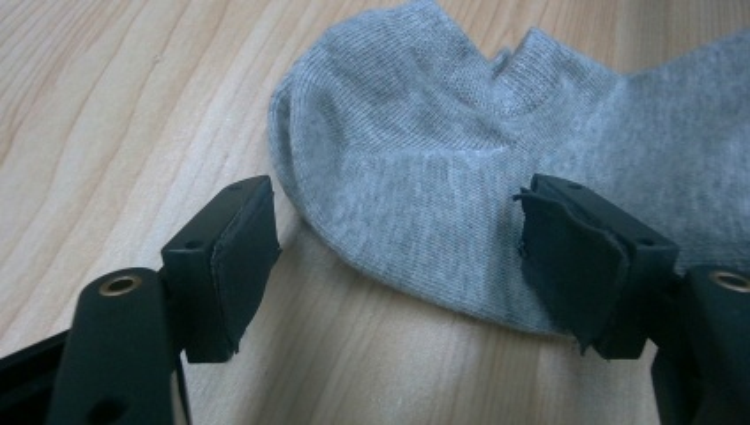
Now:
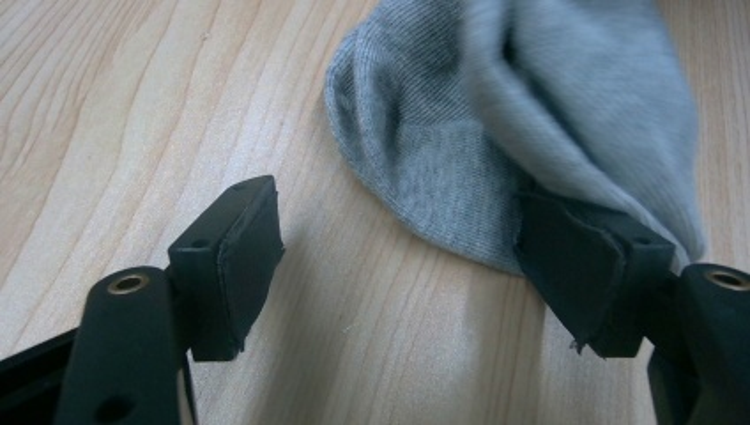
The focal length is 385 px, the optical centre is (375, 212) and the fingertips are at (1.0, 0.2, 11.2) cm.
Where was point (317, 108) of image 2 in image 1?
[264, 140]
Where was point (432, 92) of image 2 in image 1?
[380, 120]
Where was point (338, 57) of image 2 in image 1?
[286, 81]
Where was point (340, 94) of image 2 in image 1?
[284, 119]
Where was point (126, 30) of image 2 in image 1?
[75, 50]
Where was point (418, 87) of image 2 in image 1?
[365, 114]
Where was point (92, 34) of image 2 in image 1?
[39, 53]
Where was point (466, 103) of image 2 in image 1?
[415, 132]
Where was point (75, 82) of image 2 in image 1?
[14, 103]
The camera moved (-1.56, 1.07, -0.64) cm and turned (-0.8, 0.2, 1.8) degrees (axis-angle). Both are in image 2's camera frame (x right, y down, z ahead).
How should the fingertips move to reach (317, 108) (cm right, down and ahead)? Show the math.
Match in image 1: (264, 140)
Lens distortion: small
Without the rotation = (264, 140) rotated by (0.8, -0.2, -1.8) degrees = (260, 138)
Disparity in x = 260 − 317 = -57 px
Pixels from centre = 260 − 375 = -115 px
Depth = (focal length × move right − pixels from centre × move ahead) / disparity = (385 × (-1.56) − (-115) × (-0.64)) / (-57) = (-600.6 − 73.6) / (-57) = -674.2 / (-57) = 11.8 cm
Right of the camera = (x − centre x) × depth / focal length = (317 − 375) × 11.8 / 385 = -1.8 cm
Down from the camera = (y − centre y) × depth / focal length = (108 − 212) × 11.8 / 385 = -3.2 cm
From the fingertips = (right, down, depth) − fingertips = (-1.8, -3.2, 11.8) − (1.0, 0.2, 11.2) = (-2.8, -3.4, 0.6) cm
Between the fingers? no
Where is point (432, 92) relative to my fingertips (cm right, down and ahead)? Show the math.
Match in image 1: (380, 120)
Lens distortion: small
Without the rotation = (380, 120) rotated by (0.8, -0.2, -1.8) degrees = (376, 114)
Disparity in x = 376 − 432 = -56 px
Pixels from centre = 376 − 375 = 1 px
Depth = (focal length × move right − pixels from centre × move ahead) / disparity = (385 × (-1.56) − 1 × (-0.64)) / (-56) = (-600.6 − (-0.64)) / (-56) = -599.96 / (-56) = 10.7 cm
Right of the camera = (x − centre x) × depth / focal length = (432 − 375) × 10.7 / 385 = 1.6 cm
Down from the camera = (y − centre y) × depth / focal length = (92 − 212) × 10.7 / 385 = -3.3 cm
From the fingertips = (right, down, depth) − fingertips = (1.6, -3.3, 10.7) − (1.0, 0.2, 11.2) = (0.6, -3.5, -0.5) cm
Between the fingers? no
